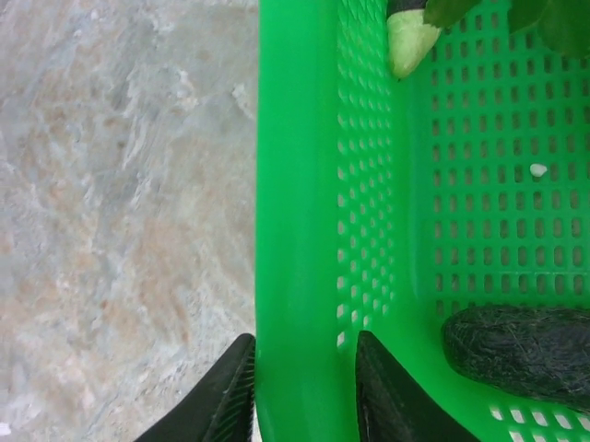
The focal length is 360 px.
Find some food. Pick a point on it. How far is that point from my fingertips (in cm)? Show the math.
Where the fingertips would meet: at (306, 353), depth ≈ 9.5 cm
Food: at (529, 352), depth ≈ 12.5 cm
Forward = object depth − fingertip depth = 12.5 − 9.5 = 3.0 cm
Right of the fingertips ≈ 7.9 cm
Down from the fingertips ≈ 1.1 cm
Total distance = √(forward² + right² + down²) = √(3.0² + 7.9² + 1.1²) = 8.5 cm
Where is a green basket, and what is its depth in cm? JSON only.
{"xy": [404, 214], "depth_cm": 15.1}
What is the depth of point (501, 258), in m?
0.146
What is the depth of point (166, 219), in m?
0.201
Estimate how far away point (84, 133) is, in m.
0.220
